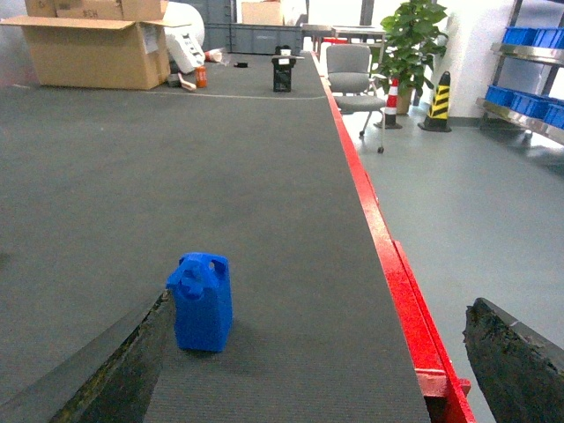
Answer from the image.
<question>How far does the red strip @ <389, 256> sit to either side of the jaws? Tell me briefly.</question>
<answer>12.5 centimeters to the right, roughly.</answer>
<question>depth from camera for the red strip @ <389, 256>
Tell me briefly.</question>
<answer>Somewhere near 49.3 centimeters.</answer>
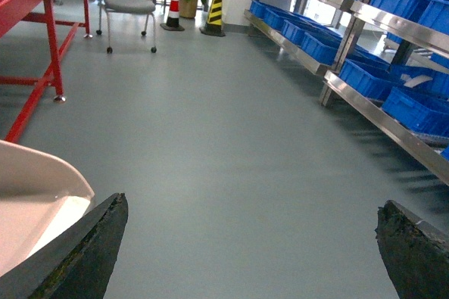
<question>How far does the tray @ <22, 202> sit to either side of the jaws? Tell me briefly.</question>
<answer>16.8 centimeters to the left, roughly.</answer>
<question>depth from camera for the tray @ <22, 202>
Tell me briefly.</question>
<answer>Somewhere near 23.3 centimeters.</answer>
